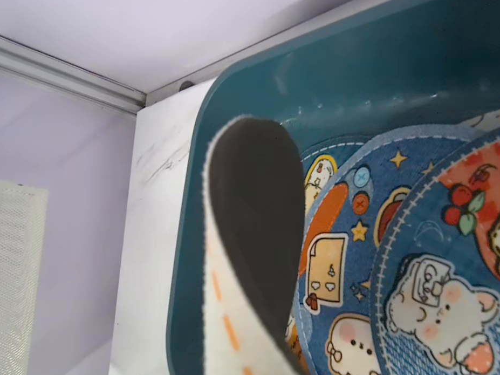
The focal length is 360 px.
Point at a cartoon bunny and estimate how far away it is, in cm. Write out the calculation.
Location: (439, 309)
Edges: (426, 347), (468, 283)
Size in pixels = √((468 − 426)² + (347 − 283)²) = 77 px
Actual size ≈ 3.7 cm
Distance = focal length × actual size / size in pixels = 360 × 3.7 / 77 = 17.3 cm
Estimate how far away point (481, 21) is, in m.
0.177
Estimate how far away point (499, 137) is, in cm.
17.9
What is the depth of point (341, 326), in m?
0.233
